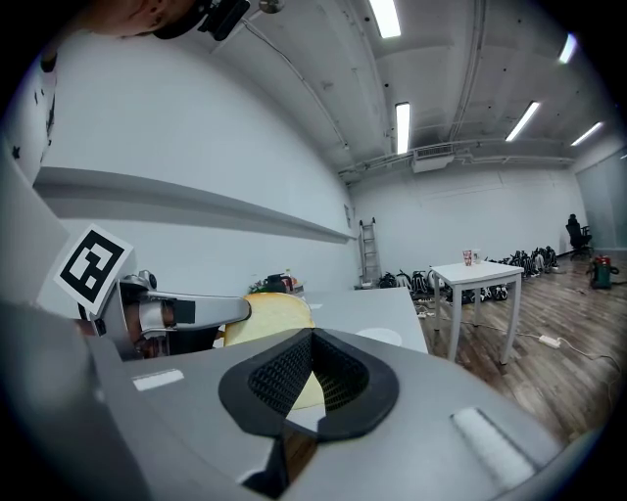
Input: If I'm looking through this camera, how far away is the bread located at (x=269, y=321)? In feet, please.
Output: 0.5 feet
Input: If I'm looking through this camera, how far away is the spot at (x=449, y=210)?
(a) 12.9 feet
(b) 8.8 feet
(c) 6.0 feet
(d) 4.1 feet
Output: b
Input: If I'm looking through this camera, how far away is the spot at (x=368, y=316)?
(a) 7.2 feet
(b) 1.9 feet
(c) 3.7 feet
(d) 1.0 feet
Output: b
Input: If I'm looking through this camera, how far away is the spot at (x=329, y=136)?
(a) 7.1 feet
(b) 1.9 feet
(c) 3.7 feet
(d) 1.0 feet
Output: a
Input: If I'm looking through this camera, how far away is the spot at (x=419, y=256)?
(a) 20.5 feet
(b) 29.7 feet
(c) 9.8 feet
(d) 14.2 feet
Output: c
Input: If I'm looking through this camera, how far away is the spot at (x=452, y=229)?
(a) 4.5 feet
(b) 32.3 feet
(c) 16.8 feet
(d) 8.7 feet
Output: d
Input: Please report the distance between the lens and the spot at (x=427, y=298).
(a) 15.6 feet
(b) 7.2 feet
Output: b
Input: Between the spot at (x=452, y=229) and the bread located at (x=269, y=321), what's the distance?
(a) 7.7 feet
(b) 13.4 feet
Output: b
